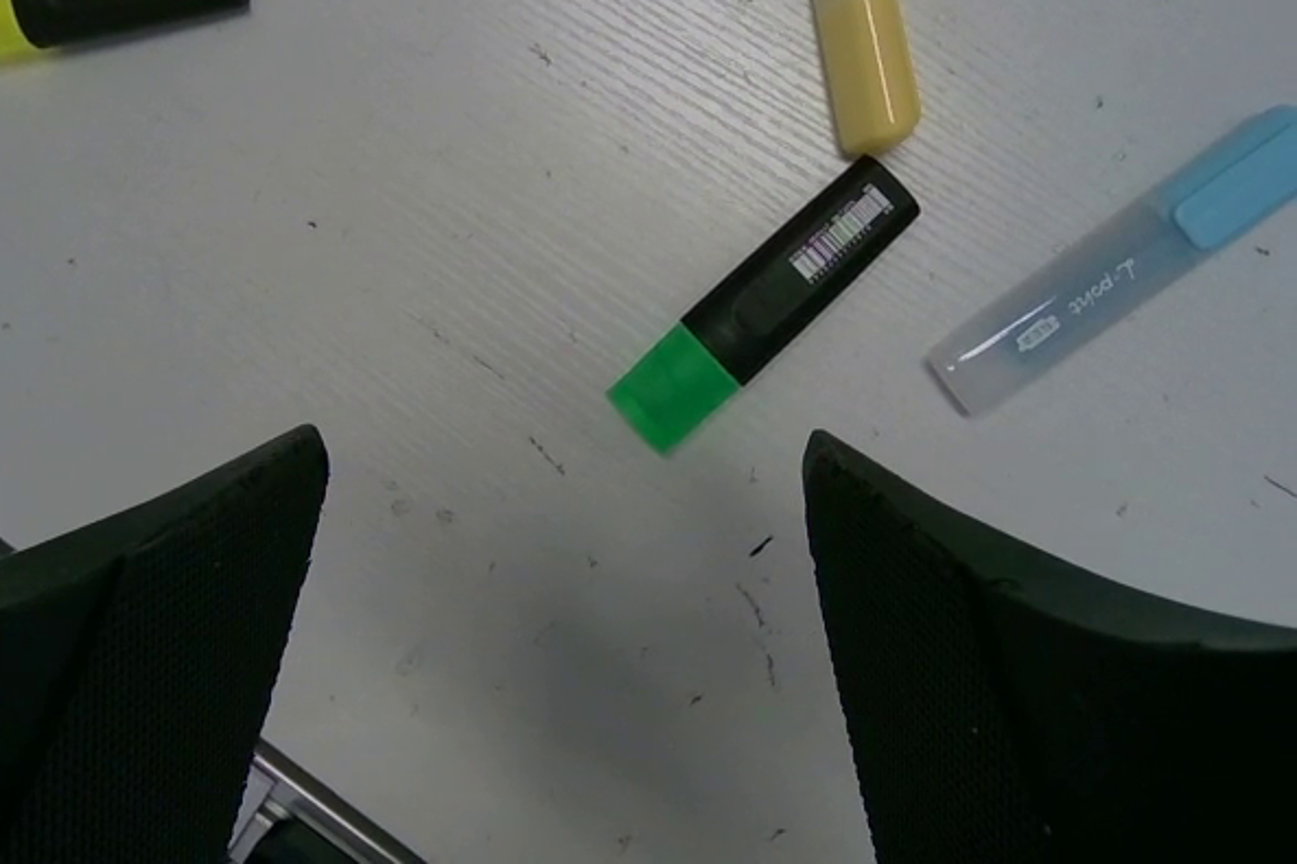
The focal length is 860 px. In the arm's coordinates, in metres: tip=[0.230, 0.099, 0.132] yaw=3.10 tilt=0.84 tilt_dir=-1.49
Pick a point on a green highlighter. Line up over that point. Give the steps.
Green highlighter: at (764, 305)
Going straight down, the gripper lands at: (627, 388)
Gap right in the picture ≈ 0.040 m
Gap up in the picture ≈ 0.026 m
Picture right, in the arm's axes = (cos(yaw), sin(yaw)) = (cos(3.10), sin(3.10)) = (-0.999, 0.042)
Picture up, in the arm's axes = (-sin(yaw), cos(yaw)) = (-0.042, -0.999)
Move = gap right * picture right + gap up * picture up = 0.040 * (-0.999, 0.042) + 0.026 * (-0.042, -0.999) = (-0.041, -0.024) m
Goal = tip + move = (0.230, 0.099) + (-0.041, -0.024) = (0.189, 0.075) m
Length of the move = sqrt((-0.041)^2 + (-0.024)^2) = 0.048 m
Lined up already (within 0.02 m)? 0.048 >= 0.02, so no
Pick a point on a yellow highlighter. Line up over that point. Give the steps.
Yellow highlighter: at (867, 55)
Going straight down, the gripper lands at: (627, 388)
Gap right in the picture ≈ 0.066 m
Gap up in the picture ≈ 0.095 m
Picture right, in the arm's axes = (cos(yaw), sin(yaw)) = (cos(3.10), sin(3.10)) = (-0.999, 0.042)
Picture up, in the arm's axes = (-sin(yaw), cos(yaw)) = (-0.042, -0.999)
Move = gap right * picture right + gap up * picture up = 0.066 * (-0.999, 0.042) + 0.095 * (-0.042, -0.999) = (-0.070, -0.092) m
Goal = tip + move = (0.230, 0.099) + (-0.070, -0.092) = (0.160, 0.007) m
Length of the move = sqrt((-0.070)^2 + (-0.092)^2) = 0.116 m
Lined up already (within 0.02 m)? 0.116 >= 0.02, so no
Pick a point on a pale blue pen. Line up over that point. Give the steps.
Pale blue pen: at (1241, 180)
Going straight down, the gripper lands at: (627, 388)
Gap right in the picture ≈ 0.166 m
Gap up in the picture ≈ 0.060 m
Picture right, in the arm's axes = (cos(yaw), sin(yaw)) = (cos(3.10), sin(3.10)) = (-0.999, 0.042)
Picture up, in the arm's axes = (-sin(yaw), cos(yaw)) = (-0.042, -0.999)
Move = gap right * picture right + gap up * picture up = 0.166 * (-0.999, 0.042) + 0.060 * (-0.042, -0.999) = (-0.168, -0.053) m
Goal = tip + move = (0.230, 0.099) + (-0.168, -0.053) = (0.062, 0.046) m
Length of the move = sqrt((-0.168)^2 + (-0.053)^2) = 0.176 m
Lined up already (within 0.02 m)? 0.176 >= 0.02, so no
